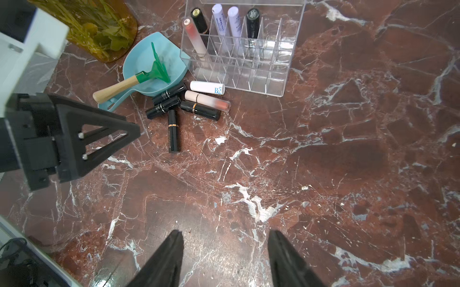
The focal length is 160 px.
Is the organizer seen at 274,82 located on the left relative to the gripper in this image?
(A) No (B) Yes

A

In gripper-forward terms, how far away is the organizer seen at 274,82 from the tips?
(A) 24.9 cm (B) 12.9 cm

A

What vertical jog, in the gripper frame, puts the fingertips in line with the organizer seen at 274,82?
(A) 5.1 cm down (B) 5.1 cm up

B

